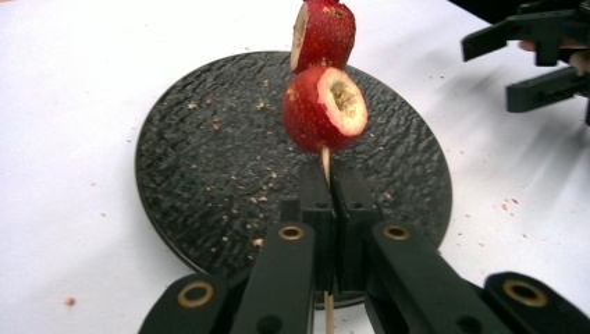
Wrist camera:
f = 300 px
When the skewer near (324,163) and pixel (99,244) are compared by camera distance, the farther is pixel (99,244).
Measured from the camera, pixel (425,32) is 38 centimetres away.
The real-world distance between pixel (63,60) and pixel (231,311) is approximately 28 centimetres.
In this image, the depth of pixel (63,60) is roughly 24 centimetres.
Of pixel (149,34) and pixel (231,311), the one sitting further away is pixel (149,34).
